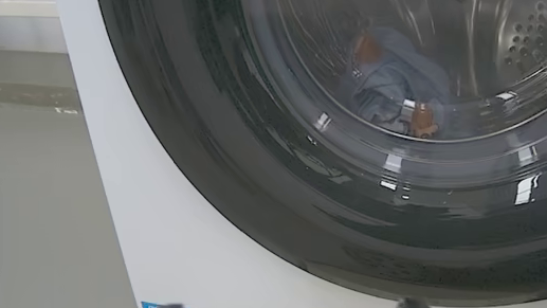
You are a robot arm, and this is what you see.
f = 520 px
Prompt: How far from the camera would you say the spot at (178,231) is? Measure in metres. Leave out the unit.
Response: 0.481

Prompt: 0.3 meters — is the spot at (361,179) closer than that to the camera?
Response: No

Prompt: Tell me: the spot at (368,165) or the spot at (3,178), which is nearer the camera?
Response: spot at (368,165)

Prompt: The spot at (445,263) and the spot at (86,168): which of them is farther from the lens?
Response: spot at (86,168)

